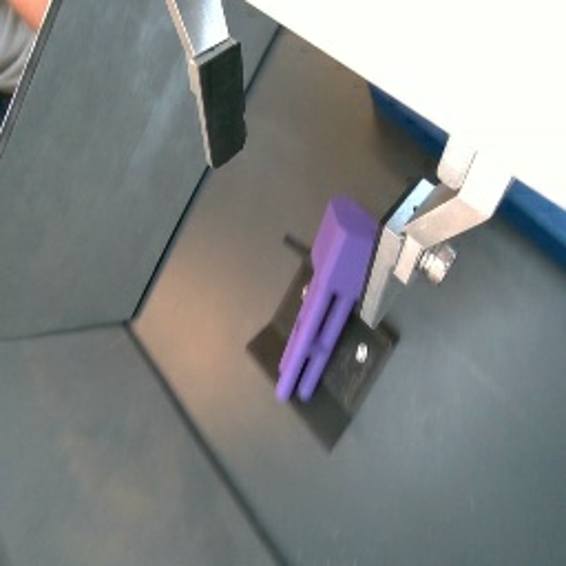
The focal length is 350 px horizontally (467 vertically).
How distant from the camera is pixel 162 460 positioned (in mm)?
408

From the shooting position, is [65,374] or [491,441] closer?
[491,441]

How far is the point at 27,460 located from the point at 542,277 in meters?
0.551

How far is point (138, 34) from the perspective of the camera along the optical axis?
0.396 m

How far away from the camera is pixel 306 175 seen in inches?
15.77

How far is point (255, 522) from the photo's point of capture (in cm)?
39.6

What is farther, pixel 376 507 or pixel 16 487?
pixel 16 487

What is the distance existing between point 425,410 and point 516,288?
0.117 metres

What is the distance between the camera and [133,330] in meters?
0.493

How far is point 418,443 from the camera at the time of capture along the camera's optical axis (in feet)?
1.094

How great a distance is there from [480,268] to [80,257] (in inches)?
18.50

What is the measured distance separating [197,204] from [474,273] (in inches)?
12.99

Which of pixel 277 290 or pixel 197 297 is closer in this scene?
pixel 277 290

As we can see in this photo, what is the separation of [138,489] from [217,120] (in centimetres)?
35.7

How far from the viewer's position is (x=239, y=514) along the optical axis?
39.0cm

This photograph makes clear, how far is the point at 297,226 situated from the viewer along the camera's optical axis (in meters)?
0.400

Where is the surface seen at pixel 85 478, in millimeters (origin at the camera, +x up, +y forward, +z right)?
(-167, 389, -218)

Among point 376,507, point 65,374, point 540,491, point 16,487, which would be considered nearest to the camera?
point 540,491

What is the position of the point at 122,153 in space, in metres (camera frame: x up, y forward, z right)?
(0.121, 0.428, -0.192)

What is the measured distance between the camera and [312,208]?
0.395 m

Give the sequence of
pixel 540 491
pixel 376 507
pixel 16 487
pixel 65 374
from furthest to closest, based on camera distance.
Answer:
pixel 65 374, pixel 16 487, pixel 376 507, pixel 540 491

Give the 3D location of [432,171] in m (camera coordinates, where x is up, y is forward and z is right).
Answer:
(0.085, 0.347, 0.157)

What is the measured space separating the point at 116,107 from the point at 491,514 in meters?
0.509
